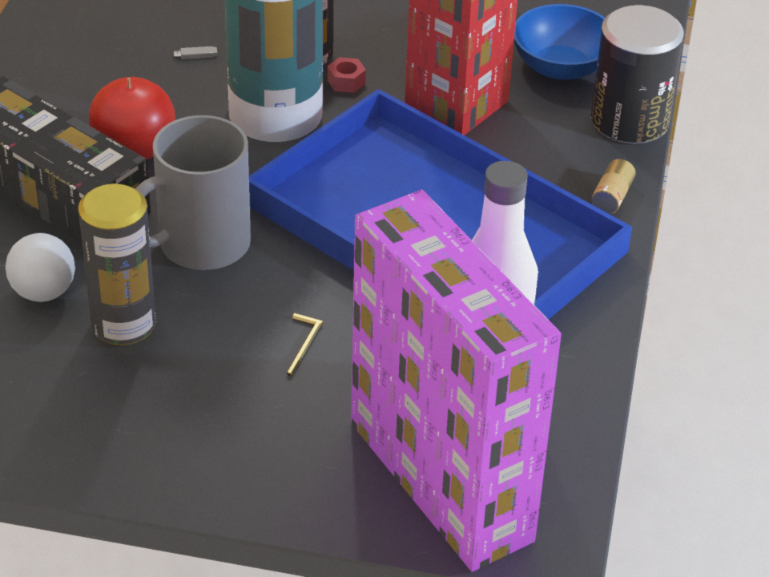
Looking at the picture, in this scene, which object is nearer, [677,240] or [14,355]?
[14,355]

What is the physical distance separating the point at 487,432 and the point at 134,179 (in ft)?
1.597

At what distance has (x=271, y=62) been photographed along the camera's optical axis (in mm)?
1677

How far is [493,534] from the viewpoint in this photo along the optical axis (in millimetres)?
1358

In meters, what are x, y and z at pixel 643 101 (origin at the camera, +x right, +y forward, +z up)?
(0.236, 1.711, 0.171)

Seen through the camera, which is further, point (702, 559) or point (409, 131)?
point (702, 559)

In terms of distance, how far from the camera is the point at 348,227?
164.8 cm

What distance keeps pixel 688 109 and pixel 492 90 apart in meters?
1.638

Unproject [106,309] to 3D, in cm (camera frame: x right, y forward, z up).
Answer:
(-22.4, 150.7, -1.7)

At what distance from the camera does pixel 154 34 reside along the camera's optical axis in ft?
6.093

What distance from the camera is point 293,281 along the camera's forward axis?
159.9 centimetres

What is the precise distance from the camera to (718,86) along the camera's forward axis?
133.13 inches

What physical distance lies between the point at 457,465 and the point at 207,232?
0.364 meters

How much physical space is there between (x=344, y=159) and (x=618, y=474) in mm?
432

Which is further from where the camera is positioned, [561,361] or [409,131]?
[409,131]

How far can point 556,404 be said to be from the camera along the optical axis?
4.925 ft

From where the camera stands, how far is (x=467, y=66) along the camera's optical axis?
5.561 feet
